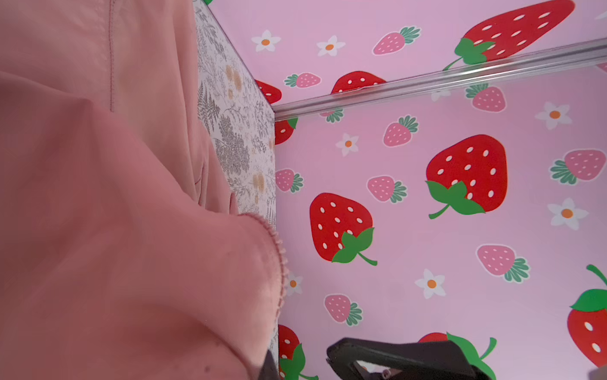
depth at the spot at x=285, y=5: 55cm
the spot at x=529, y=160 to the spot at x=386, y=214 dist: 31cm
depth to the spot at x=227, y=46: 55cm
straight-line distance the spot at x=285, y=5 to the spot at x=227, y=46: 13cm
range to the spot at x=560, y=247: 69cm
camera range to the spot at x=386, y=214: 78cm
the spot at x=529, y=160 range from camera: 74cm
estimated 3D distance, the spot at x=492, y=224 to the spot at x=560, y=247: 12cm
